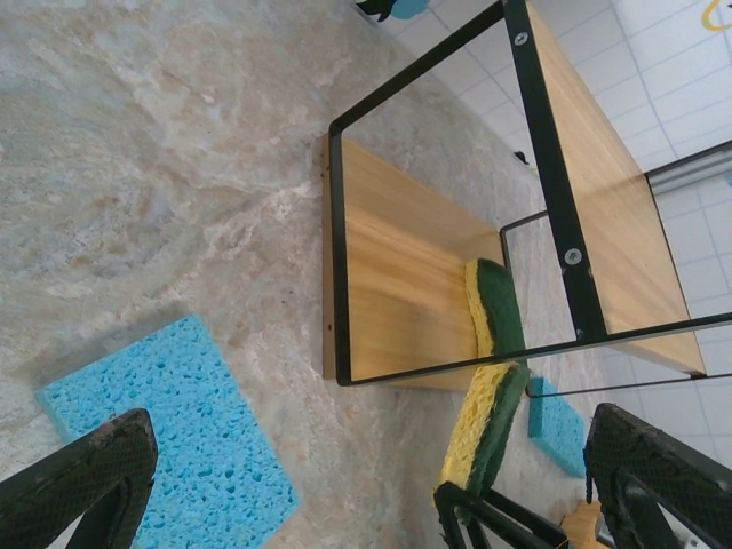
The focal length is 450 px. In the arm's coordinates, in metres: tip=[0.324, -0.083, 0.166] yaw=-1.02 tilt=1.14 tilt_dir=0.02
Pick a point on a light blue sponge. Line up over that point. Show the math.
Light blue sponge: at (222, 492)
Where the gripper would land: (100, 452)
Offset right in the image ≈ 0.053 m
Offset up in the image ≈ -0.016 m
Image right, in the arm's axes = (cos(yaw), sin(yaw)) = (cos(-1.02), sin(-1.02)) = (0.523, -0.852)
Image up, in the arm's axes = (-sin(yaw), cos(yaw)) = (0.852, 0.523)
Move = offset right · image right + offset up · image up = 0.053 · (0.523, -0.852) + (-0.016) · (0.852, 0.523) = (0.014, -0.054) m
Target = tip + move = (0.324, -0.083) + (0.014, -0.054) = (0.338, -0.137) m
Length of the move = √(0.014² + (-0.054)²) = 0.056 m
Already lined up (within 0.02 m)? 0.056 ≥ 0.02, so no
